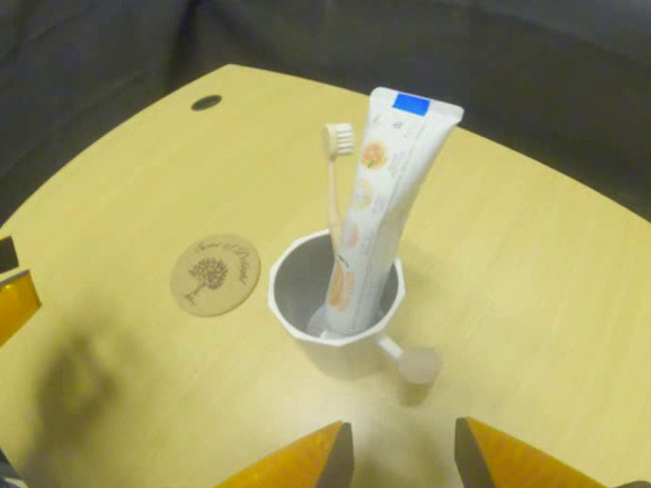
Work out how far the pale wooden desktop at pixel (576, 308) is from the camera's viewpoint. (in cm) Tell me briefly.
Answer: It's about 27.6 cm away.
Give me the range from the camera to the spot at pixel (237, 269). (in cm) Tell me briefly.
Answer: 34.0 cm, roughly.
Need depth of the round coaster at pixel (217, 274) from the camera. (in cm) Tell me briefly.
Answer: Around 34.0 cm.
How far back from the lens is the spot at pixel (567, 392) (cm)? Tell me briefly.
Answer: I'd say 22.6 cm.
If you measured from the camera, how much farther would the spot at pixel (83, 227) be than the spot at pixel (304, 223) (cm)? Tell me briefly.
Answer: 7.4 cm behind.
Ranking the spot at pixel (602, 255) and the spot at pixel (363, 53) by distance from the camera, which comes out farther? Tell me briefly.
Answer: It's the spot at pixel (363, 53).
